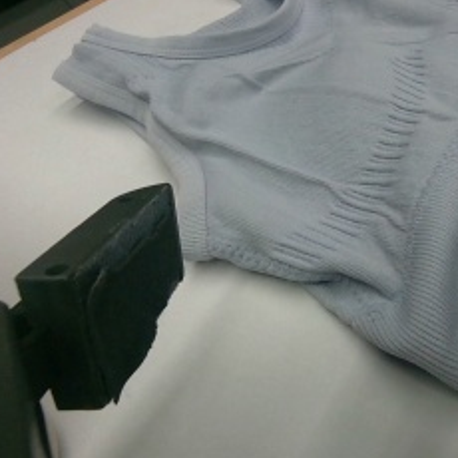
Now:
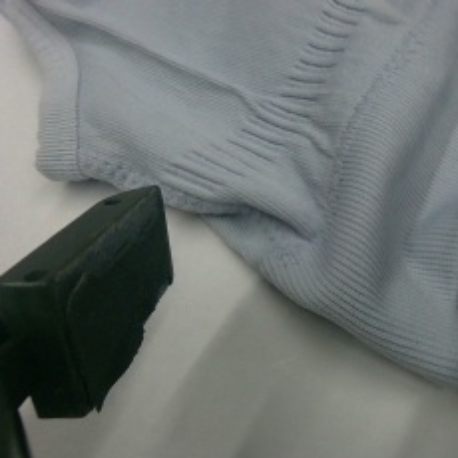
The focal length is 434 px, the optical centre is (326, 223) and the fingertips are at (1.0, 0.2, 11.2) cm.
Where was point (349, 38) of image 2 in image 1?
[412, 135]
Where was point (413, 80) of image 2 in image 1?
out of view
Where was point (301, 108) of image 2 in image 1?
[377, 193]
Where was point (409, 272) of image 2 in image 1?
out of view
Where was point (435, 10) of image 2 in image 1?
out of view
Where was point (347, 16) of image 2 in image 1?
[409, 118]
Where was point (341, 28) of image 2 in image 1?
[405, 127]
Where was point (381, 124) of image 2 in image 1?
[443, 202]
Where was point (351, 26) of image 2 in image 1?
[413, 125]
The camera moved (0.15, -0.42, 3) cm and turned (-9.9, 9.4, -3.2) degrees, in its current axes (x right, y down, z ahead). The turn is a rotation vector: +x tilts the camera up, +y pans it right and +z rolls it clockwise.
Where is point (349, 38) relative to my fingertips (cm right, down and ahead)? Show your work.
Match in image 1: (412, 135)
Lens distortion: small
Corrected for the turn = (412, 135) rotated by (9.9, -9.4, 3.2) degrees = (349, 59)
Parallax in y = 59 - 38 = 21 px
Pixels from centre = 59 - 223 = -164 px
Depth = (focal length * move down - pixels from centre * move ahead) / parallax = (434 * (-0.42) - (-164) * 3) / 21 = (-182.28 - (-492)) / 21 = 309.72 / 21 = 14.7 cm
Right of the camera = (x - centre x) * depth / focal length = (349 - 326) * 14.7 / 434 = 0.8 cm
Down from the camera = (y - centre y) * depth / focal length = (38 - 223) * 14.7 / 434 = -6.3 cm
Offset = (right, down, depth) - fingertips = (0.8, -6.3, 14.7) - (1.0, 0.2, 11.2) = (-0.2, -6.5, 3.5) cm
Between the fingers? no
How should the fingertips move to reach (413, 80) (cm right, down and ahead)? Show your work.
Match in image 1: out of view, so can't triangulate
Depth by eye ~ 14.2 cm
Right of the camera = (x - centre x) * depth / focal length = (413 - 326) * 14.2 / 434 = 2.8 cm
Down from the camera = (y - centre y) * depth / focal length = (80 - 223) * 14.2 / 434 = -4.7 cm
Offset = (right, down, depth) - fingertips = (2.8, -4.7, 14.2) - (1.0, 0.2, 11.2) = (1.8, -4.9, 3.0) cm
Between the fingers? no
